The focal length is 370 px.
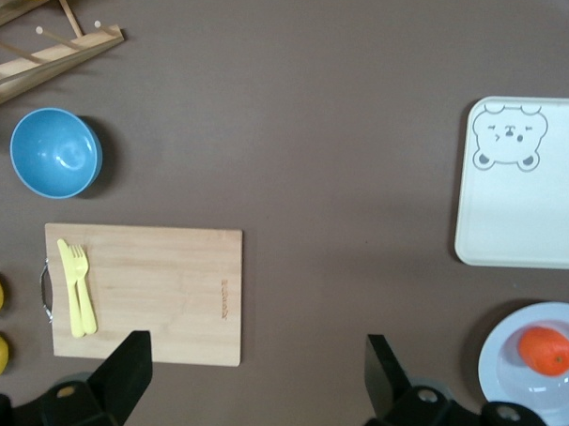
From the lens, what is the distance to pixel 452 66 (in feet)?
1.84

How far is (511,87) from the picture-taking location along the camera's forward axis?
1.849 feet

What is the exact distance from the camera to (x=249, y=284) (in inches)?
24.17

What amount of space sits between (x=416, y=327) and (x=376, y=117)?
0.36m

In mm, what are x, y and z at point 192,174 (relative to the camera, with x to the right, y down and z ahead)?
(-151, -63, 592)

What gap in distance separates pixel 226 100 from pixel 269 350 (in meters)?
0.42

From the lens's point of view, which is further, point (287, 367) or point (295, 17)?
point (287, 367)

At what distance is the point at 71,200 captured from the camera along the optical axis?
602mm

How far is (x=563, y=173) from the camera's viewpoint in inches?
22.66

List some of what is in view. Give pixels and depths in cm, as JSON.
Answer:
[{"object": "yellow fork", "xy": [84, 302], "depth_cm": 60.7}]

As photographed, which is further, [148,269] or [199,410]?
[199,410]

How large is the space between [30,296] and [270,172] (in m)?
0.47

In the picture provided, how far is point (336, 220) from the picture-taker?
0.60 m

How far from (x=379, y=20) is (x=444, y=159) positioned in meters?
0.24

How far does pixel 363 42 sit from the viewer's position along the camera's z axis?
1.835ft

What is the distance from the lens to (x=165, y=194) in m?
0.60

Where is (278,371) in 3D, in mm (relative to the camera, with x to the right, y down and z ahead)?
(-11, 278, 633)

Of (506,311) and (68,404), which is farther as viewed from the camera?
(506,311)
